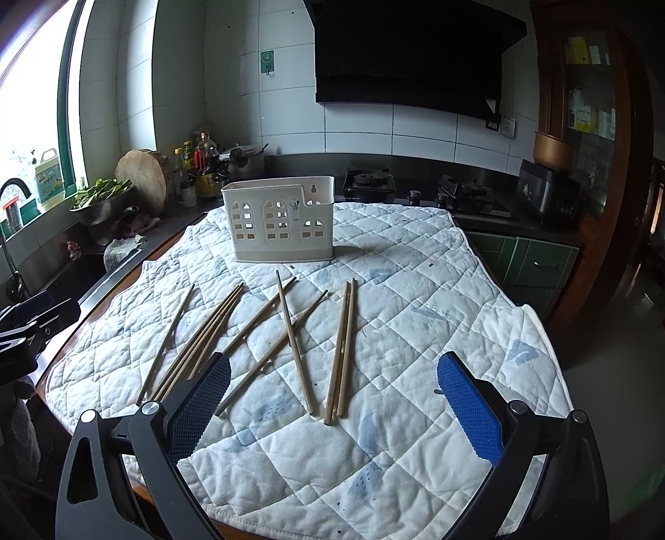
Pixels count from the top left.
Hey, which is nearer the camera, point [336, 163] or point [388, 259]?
Point [388, 259] is closest.
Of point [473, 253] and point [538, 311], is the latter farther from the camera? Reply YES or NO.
YES
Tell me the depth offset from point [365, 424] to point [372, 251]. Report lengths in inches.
Around 11.4 in deeper.
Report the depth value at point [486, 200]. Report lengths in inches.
That's 35.2 in.
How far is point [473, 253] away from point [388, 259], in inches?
About 8.0 in apart.
